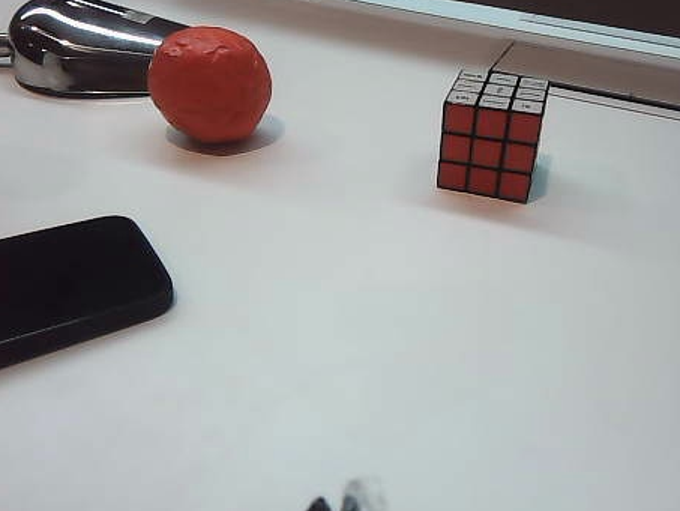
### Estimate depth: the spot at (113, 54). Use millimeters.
roughly 515mm

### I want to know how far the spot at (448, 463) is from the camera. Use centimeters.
roughly 25.6cm

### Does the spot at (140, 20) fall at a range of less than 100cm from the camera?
yes

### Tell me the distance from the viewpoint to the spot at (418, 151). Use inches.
roughly 18.1in

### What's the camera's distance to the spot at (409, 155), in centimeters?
roughly 45.6cm

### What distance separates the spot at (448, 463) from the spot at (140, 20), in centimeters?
roughly 43.2cm

